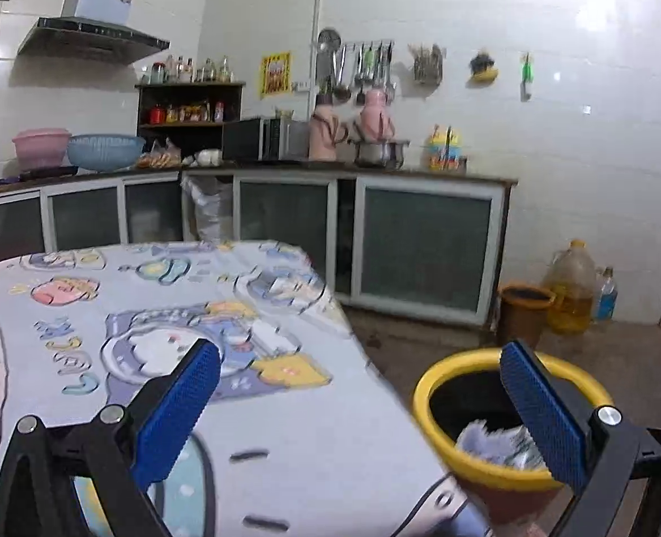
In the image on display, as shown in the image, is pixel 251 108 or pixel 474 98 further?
pixel 251 108

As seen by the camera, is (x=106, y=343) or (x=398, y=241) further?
(x=398, y=241)

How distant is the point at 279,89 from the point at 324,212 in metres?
1.137

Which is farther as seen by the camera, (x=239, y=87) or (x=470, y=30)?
(x=239, y=87)

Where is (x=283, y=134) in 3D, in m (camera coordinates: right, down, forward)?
(-0.275, -0.746, 1.849)

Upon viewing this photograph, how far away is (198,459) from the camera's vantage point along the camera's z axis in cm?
23.5

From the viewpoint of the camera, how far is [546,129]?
4.887ft

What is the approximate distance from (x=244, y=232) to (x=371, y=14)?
1535 millimetres

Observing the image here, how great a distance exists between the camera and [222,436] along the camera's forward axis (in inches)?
10.41

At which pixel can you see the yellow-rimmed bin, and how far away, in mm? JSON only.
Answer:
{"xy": [433, 387], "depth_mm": 441}

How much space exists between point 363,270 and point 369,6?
5.362ft

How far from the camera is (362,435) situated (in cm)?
28.1

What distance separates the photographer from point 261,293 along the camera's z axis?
0.600m

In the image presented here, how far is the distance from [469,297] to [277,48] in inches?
79.64

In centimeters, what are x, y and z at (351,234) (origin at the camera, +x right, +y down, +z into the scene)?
(9.5, -15.4, 157.6)

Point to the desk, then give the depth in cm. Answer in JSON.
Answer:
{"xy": [271, 441], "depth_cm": 26.7}

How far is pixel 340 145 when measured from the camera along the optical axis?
191.1 cm

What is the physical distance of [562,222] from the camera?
1.578 meters

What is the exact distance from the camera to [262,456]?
24.7 centimetres
